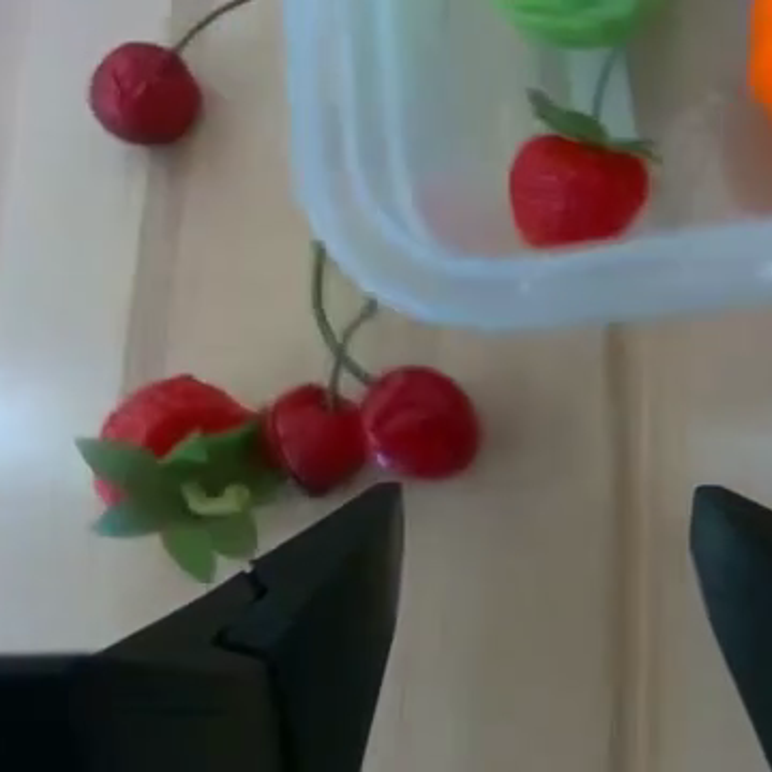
**Question:** If the arm must stay on the far side of the strawberry @ (577, 172) from the dark-red cherry @ (421, 421), which side of the strawberry @ (577, 172) should it be on, left or right?
**Answer:** Right.

**Question:** If the arm adds an item to the left end of the row formed by the dark-red cherry @ (421, 421) and the strawberry @ (577, 172), which one does it go next to, the strawberry @ (577, 172) or the dark-red cherry @ (421, 421)?
**Answer:** The dark-red cherry.

**Question:** In a y-up frame laid over the photo, is the y component of the offset vector from the dark-red cherry @ (421, 421) toward the strawberry @ (577, 172) positive or negative?
**Answer:** Positive.

**Question:** Rejecting the object shown lower in the frame, which of the strawberry @ (577, 172) or the dark-red cherry @ (421, 421) would be chosen?
**Answer:** The strawberry.

